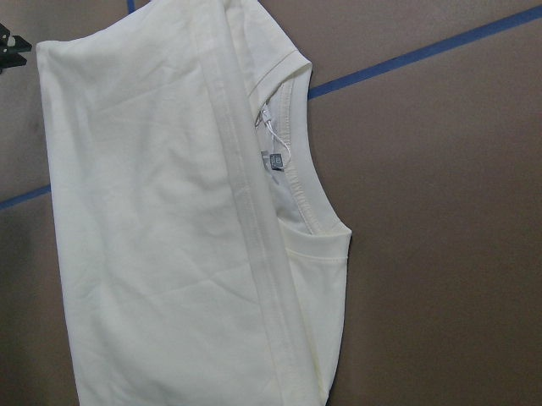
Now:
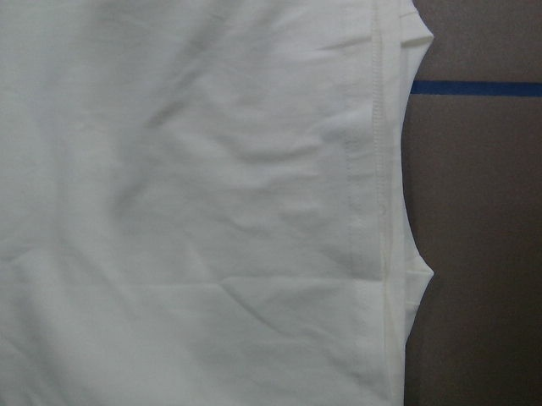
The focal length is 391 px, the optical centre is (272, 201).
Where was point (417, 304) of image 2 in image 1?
[345, 257]
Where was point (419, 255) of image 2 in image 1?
[340, 220]
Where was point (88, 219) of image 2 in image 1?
[123, 257]
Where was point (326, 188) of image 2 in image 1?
[264, 192]
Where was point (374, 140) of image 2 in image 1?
[289, 149]
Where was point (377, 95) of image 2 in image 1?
[283, 117]
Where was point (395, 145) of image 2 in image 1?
[304, 148]
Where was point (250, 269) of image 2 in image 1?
[227, 263]
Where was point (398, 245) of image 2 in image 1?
[322, 219]
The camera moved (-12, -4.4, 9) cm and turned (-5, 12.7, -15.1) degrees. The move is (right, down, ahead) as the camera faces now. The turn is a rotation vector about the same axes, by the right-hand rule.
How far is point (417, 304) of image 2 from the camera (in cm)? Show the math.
In image 1: (345, 257)
Lens distortion: small
Without the rotation = (345, 257) rotated by (5, -12.7, 15.1) degrees = (246, 228)
Parallax in x = 246 − 417 = -171 px
Pixels from centre = 246 − 272 = -26 px
Depth = (focal length × move right − pixels from centre × move ahead) / parallax = (391 × (-12) − (-26) × 9) / (-171) = (-4692 − (-234)) / (-171) = -4458 / (-171) = 26.1 cm
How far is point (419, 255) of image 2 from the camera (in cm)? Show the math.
In image 1: (340, 220)
Lens distortion: small
Without the rotation = (340, 220) rotated by (5, -12.7, 15.1) degrees = (251, 192)
Parallax in x = 251 − 419 = -168 px
Pixels from centre = 251 − 272 = -21 px
Depth = (focal length × move right − pixels from centre × move ahead) / parallax = (391 × (-12) − (-21) × 9) / (-168) = (-4692 − (-189)) / (-168) = -4503 / (-168) = 26.8 cm
